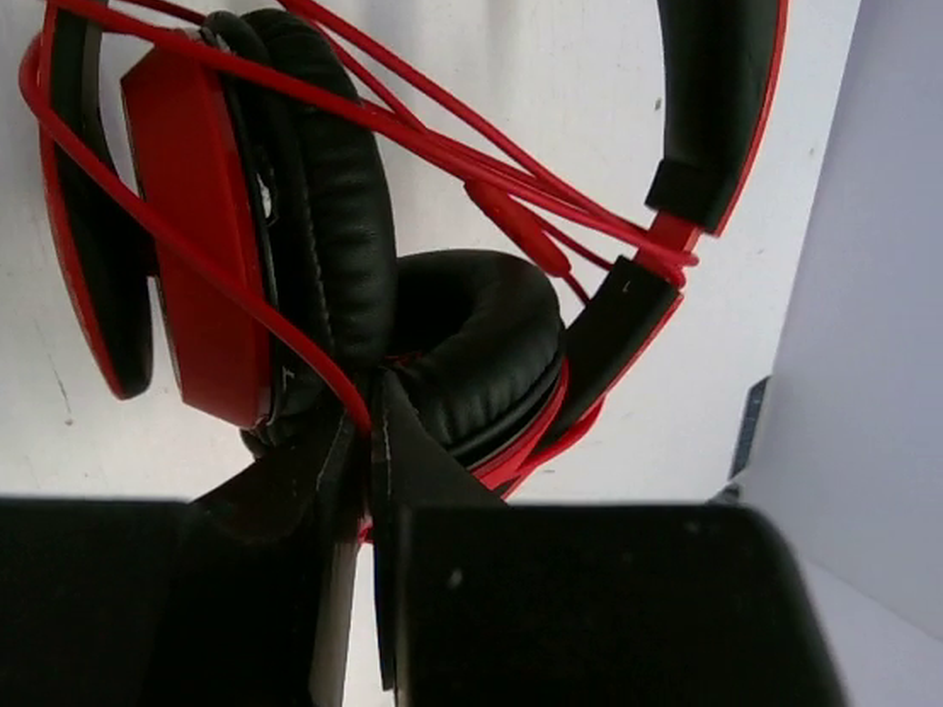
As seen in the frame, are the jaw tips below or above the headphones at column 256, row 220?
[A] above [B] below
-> B
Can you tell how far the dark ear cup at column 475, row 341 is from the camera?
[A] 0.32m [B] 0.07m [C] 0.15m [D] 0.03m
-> C
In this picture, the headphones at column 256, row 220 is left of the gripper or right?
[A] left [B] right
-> A
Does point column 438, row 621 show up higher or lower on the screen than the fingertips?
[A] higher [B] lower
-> B
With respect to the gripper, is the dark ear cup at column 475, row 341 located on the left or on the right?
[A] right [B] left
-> A
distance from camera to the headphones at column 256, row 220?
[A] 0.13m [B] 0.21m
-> A
